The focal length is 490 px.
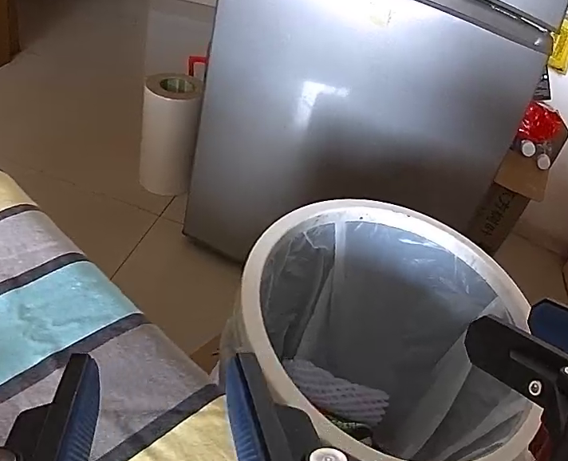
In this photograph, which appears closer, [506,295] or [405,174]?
[506,295]

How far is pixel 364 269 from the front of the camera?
1.409ft

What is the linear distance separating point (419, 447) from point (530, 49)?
1.676 ft

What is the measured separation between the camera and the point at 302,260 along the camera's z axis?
1.321 feet

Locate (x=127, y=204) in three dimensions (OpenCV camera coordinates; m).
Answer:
(-0.339, -0.057, 1.026)

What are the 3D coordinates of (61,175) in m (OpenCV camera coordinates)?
(-0.512, -0.130, 1.048)

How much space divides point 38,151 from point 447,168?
93.9 centimetres

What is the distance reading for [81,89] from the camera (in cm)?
137.0

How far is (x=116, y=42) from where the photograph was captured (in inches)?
67.67

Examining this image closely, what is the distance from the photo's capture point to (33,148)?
110.0 centimetres

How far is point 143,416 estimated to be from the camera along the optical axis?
0.18 metres

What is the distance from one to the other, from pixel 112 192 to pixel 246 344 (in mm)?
860

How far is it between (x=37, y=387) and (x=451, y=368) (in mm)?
352

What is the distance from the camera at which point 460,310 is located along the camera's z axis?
0.42 m

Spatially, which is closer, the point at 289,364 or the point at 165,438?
the point at 165,438

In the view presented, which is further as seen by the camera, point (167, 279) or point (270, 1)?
point (167, 279)

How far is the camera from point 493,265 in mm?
393
